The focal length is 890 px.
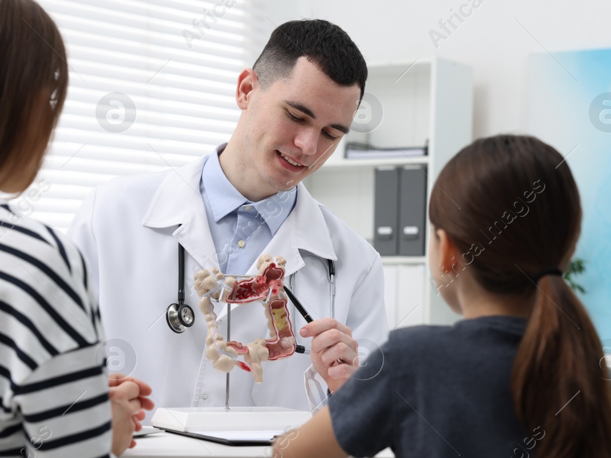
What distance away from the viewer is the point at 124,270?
203cm

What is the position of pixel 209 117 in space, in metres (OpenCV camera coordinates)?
(-0.43, -0.50, 3.96)

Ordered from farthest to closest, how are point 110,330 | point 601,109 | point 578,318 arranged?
point 601,109 → point 110,330 → point 578,318

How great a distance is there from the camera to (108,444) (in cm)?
99

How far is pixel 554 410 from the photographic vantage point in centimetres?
109

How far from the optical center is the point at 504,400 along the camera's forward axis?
111cm

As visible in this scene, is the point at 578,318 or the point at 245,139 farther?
the point at 245,139

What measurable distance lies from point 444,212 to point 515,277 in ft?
0.42

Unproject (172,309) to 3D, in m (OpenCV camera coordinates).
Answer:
(-0.29, 0.17, 1.89)

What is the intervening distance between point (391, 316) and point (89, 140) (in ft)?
4.94

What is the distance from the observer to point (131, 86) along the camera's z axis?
3628 mm

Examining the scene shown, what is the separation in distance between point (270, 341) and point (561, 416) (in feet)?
2.02

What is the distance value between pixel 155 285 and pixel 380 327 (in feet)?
1.83

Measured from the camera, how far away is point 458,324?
3.85ft

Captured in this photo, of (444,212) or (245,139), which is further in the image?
(245,139)

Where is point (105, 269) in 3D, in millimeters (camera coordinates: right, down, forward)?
(-463, 94, 2019)

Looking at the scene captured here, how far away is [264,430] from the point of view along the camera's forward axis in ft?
4.81

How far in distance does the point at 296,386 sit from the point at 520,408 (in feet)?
3.24

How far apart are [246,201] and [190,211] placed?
5.7 inches

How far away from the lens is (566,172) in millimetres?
1216

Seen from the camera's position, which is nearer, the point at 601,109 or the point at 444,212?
the point at 444,212

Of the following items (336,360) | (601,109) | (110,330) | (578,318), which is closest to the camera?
(578,318)

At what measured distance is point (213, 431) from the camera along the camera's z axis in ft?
4.75
